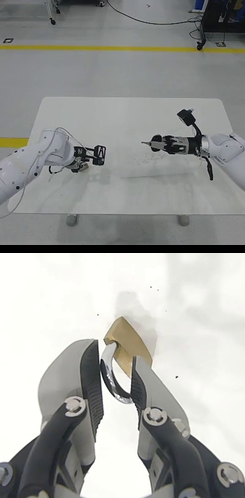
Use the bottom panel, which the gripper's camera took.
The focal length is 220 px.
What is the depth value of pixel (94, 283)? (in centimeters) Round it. Approximately 15 cm.
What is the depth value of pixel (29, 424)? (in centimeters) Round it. Approximately 26 cm.
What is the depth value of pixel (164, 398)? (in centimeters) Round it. Approximately 10 cm.
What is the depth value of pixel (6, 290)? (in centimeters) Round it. Approximately 17 cm.
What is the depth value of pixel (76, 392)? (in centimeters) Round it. Approximately 9 cm.
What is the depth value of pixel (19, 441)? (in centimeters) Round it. Approximately 29 cm.
